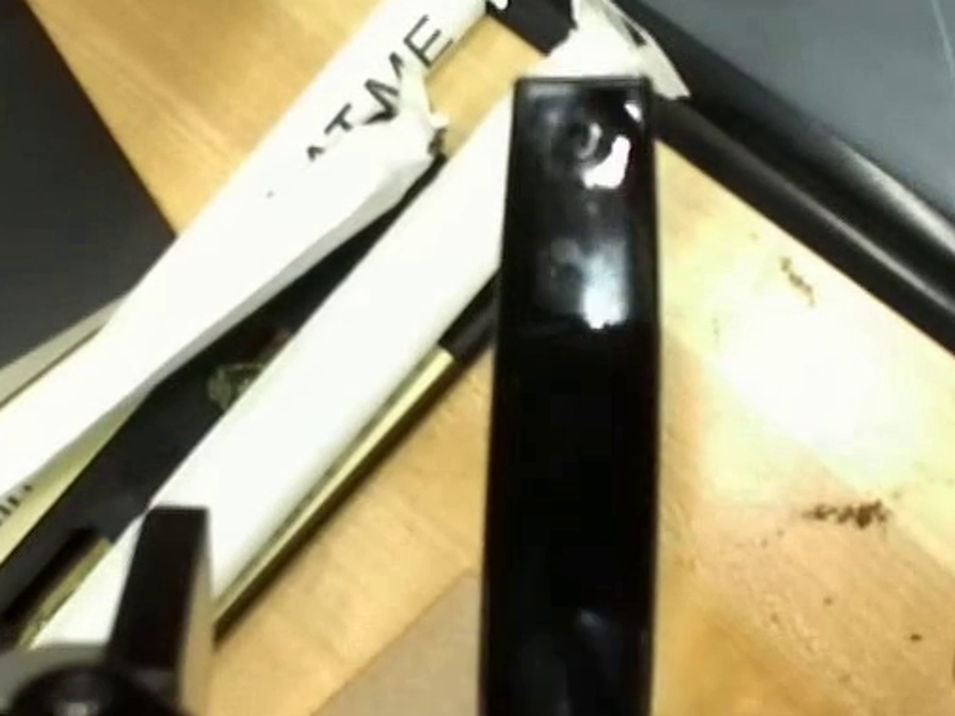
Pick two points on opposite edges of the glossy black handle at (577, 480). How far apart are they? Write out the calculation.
True span ≈ 2.1 cm
Endpoints: (485, 478), (656, 483)
Apparent span = √((656 − 485)² + (483 − 478)²) = 171 px
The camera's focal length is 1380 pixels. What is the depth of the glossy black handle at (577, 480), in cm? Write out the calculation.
Distance = focal length × true span ÷ apparent span = 1380 × 2.1 ÷ 171 = 16.9 cm
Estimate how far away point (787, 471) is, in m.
0.235
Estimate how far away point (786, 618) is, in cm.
23.3
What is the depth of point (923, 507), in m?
0.228
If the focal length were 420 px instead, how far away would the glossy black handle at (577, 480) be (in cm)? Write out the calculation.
Distance = focal length × true span ÷ apparent span = 420 × 2.1 ÷ 171 = 5.2 cm
